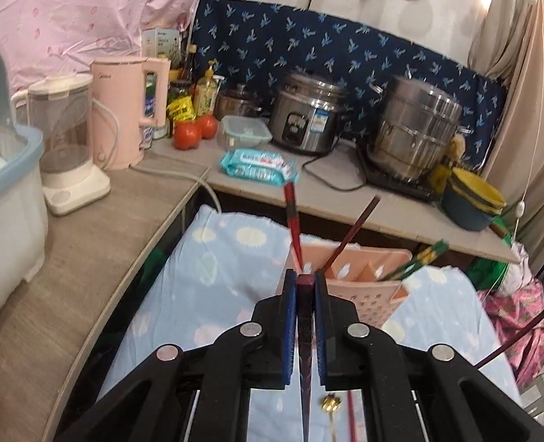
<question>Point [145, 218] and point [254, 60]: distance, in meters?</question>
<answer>0.873 m.</answer>
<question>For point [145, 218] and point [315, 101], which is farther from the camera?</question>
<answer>Point [315, 101].</answer>
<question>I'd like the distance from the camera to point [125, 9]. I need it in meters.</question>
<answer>0.515 m.</answer>
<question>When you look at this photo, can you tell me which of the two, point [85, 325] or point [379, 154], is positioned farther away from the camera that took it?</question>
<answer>Point [379, 154].</answer>
